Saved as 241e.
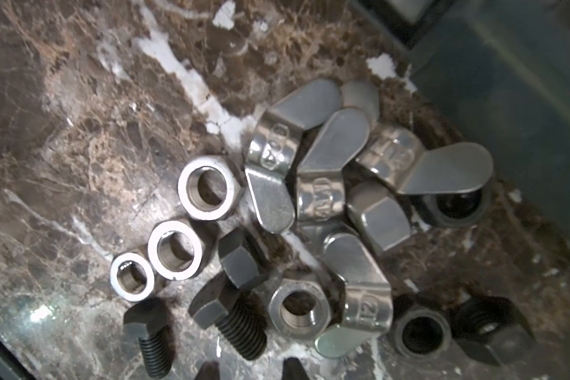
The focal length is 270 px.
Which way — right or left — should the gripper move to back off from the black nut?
left

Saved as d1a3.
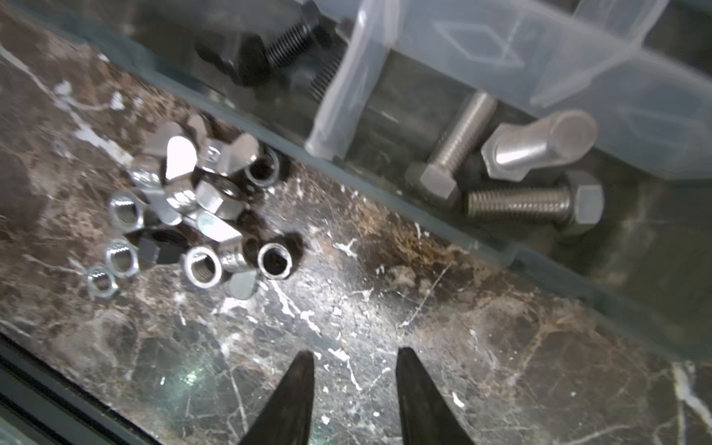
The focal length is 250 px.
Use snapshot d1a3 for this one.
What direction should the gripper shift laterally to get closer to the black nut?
left

